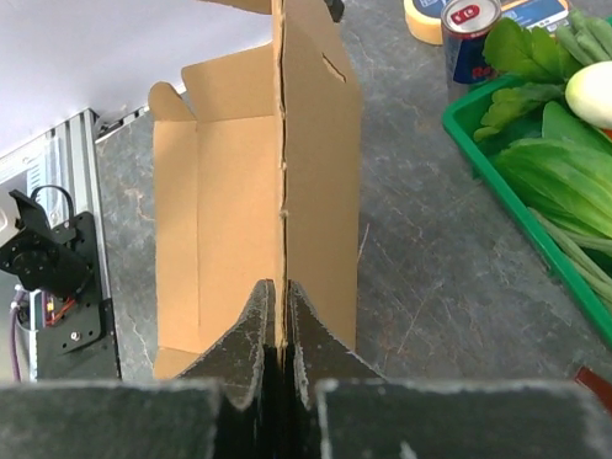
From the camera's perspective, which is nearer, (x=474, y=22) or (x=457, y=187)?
(x=474, y=22)

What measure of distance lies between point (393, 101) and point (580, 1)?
0.786ft

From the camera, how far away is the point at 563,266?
39.2 centimetres

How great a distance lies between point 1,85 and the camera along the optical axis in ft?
2.321

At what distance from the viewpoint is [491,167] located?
448 millimetres

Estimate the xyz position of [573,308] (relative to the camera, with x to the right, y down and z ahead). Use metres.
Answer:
(0.237, 0.070, 0.434)

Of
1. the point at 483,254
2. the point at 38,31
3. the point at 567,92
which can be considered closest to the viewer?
the point at 567,92

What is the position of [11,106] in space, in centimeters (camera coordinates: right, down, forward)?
(-46.8, -19.6, 74.2)

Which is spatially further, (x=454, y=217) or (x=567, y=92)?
(x=454, y=217)

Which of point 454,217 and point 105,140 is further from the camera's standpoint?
point 105,140

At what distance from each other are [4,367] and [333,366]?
0.689m

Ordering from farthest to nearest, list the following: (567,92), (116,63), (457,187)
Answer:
(116,63) → (457,187) → (567,92)

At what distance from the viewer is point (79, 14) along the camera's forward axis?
661mm

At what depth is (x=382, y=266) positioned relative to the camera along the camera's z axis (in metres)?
0.508

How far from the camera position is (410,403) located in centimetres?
3.3

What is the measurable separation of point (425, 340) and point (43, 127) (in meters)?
0.707

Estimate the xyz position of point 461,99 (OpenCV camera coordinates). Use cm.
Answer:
(15.6, -13.2, 49.1)

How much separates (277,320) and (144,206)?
589mm

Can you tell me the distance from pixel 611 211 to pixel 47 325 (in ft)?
2.090

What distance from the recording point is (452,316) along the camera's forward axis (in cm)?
46.4

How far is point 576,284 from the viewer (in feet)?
1.256

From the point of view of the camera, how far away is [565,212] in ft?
1.373

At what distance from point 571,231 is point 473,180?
11.9 cm
